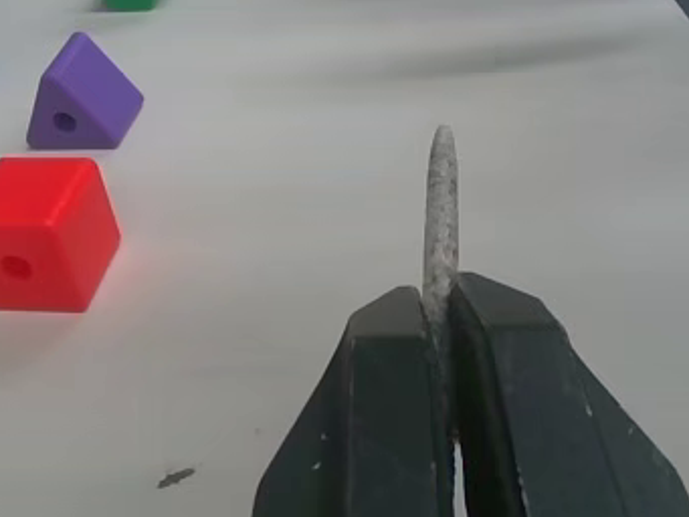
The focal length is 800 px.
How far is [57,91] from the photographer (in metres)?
0.247

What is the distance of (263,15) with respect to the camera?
0.331 m

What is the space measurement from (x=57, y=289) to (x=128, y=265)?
0.022 meters

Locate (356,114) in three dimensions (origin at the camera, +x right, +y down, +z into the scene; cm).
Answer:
(0.4, -4.8, 26.5)

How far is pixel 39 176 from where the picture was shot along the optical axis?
0.660 feet

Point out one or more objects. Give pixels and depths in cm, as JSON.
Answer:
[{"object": "red block", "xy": [33, 233], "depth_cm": 18.9}]

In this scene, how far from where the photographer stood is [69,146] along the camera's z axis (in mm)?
261

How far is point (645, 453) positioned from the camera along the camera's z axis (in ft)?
0.221

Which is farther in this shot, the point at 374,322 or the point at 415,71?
the point at 415,71

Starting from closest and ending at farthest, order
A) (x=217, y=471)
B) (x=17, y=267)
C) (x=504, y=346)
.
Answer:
(x=504, y=346)
(x=217, y=471)
(x=17, y=267)

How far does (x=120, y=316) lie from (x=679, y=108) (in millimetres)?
183

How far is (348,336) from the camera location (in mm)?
80

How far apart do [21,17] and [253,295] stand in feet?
0.725

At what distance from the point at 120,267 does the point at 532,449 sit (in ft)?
0.557

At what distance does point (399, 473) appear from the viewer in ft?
0.210

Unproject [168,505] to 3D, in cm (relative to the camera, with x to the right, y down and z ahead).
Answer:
(-3.5, 4.9, 16.1)

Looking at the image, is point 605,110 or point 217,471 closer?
point 217,471

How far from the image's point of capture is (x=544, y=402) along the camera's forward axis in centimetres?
7.0
